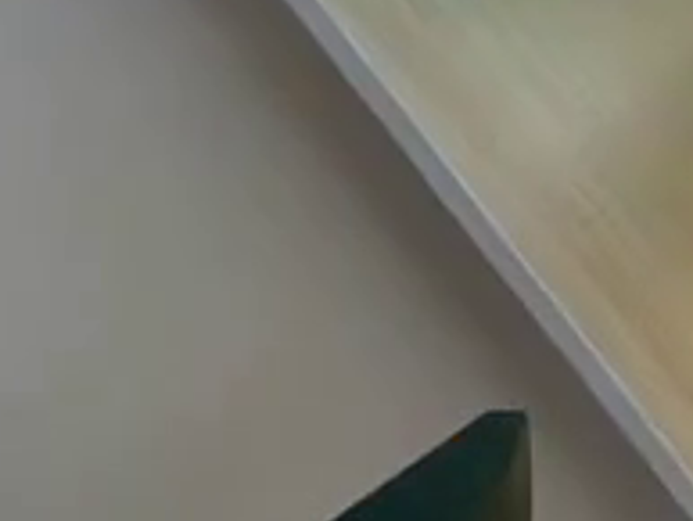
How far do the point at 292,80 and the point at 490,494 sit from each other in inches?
7.35

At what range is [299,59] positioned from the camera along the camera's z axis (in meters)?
0.265

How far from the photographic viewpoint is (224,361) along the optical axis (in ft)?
0.817

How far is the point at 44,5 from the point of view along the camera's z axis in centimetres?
25.4

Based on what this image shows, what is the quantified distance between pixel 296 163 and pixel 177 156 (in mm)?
24

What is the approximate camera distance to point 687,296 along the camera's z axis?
22.7cm

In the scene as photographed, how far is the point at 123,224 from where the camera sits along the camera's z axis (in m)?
0.250

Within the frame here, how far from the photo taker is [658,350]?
0.223 meters

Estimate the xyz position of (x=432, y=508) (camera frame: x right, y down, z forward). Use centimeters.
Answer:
(0.6, 1.8, 8.4)

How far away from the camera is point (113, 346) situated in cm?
24.5

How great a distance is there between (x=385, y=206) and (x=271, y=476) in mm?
63

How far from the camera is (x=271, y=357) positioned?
0.251 metres

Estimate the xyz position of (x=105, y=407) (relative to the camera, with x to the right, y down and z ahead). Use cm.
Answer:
(-4.4, 2.9, 24.2)

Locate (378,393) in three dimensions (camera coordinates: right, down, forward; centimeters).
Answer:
(0.8, 2.8, 25.5)

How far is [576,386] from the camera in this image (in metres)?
0.266

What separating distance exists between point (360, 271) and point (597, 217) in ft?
0.188

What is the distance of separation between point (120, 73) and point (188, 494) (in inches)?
3.39

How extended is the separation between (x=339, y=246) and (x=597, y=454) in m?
0.076
